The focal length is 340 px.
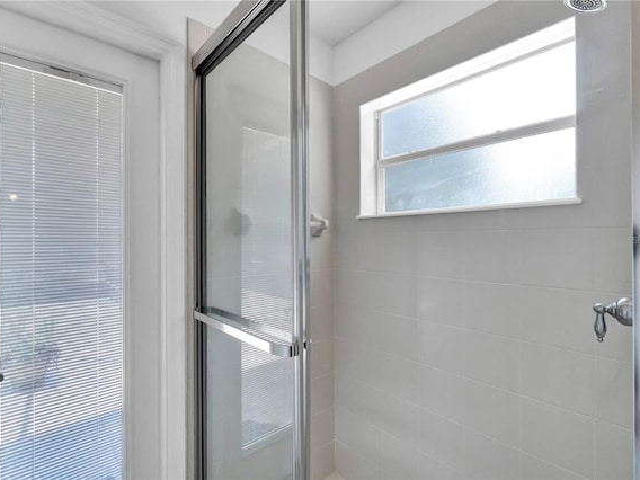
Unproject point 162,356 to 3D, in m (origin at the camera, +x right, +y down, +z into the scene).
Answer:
(-0.54, 0.40, 1.15)

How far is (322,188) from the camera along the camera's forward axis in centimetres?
180

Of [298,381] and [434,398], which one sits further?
[434,398]

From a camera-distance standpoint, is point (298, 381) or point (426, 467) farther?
point (426, 467)

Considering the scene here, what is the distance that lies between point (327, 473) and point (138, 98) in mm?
1959

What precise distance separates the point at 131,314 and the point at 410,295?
1.11 m

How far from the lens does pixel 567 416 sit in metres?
1.09

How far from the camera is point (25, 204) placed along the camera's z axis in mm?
932

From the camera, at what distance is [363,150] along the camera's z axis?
68.7 inches

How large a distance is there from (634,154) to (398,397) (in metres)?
1.40

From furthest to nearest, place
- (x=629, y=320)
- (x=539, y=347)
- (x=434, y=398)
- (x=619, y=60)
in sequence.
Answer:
(x=434, y=398)
(x=539, y=347)
(x=619, y=60)
(x=629, y=320)

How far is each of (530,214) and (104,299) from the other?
1.42 m

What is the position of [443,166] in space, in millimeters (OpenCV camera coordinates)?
(540, -324, 1502)

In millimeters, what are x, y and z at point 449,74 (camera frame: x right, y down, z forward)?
(538, -690, 1432)

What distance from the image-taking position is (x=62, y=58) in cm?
99

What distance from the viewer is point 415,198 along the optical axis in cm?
161

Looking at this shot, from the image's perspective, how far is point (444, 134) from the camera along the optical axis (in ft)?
4.95

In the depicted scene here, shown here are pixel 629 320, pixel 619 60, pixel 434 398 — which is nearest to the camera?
pixel 629 320

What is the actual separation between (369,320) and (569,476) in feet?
2.88

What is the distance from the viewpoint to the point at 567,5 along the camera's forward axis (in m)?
1.04

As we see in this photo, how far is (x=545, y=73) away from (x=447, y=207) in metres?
0.56

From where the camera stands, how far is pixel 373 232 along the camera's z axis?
5.47ft

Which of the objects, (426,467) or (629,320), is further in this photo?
(426,467)
